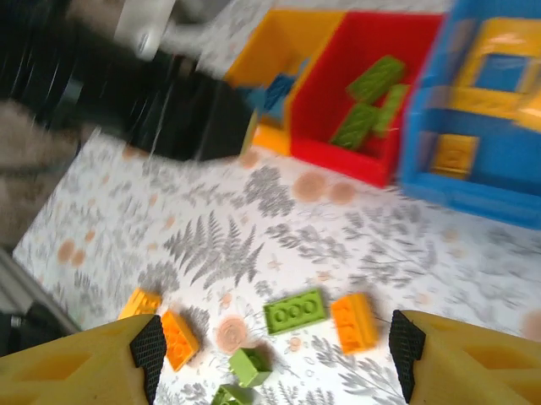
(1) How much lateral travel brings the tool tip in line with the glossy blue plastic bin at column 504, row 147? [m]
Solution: Right 0.231 m.
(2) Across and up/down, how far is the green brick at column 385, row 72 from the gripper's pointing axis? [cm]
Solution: Right 13.8 cm, then up 4.7 cm.
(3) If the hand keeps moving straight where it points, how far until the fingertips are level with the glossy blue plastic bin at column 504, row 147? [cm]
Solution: 24.6 cm.
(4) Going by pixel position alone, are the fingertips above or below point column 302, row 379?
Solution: Above.
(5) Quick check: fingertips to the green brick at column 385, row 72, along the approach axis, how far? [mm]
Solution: 354 mm.
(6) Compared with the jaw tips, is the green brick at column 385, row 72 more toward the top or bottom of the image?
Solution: Top.
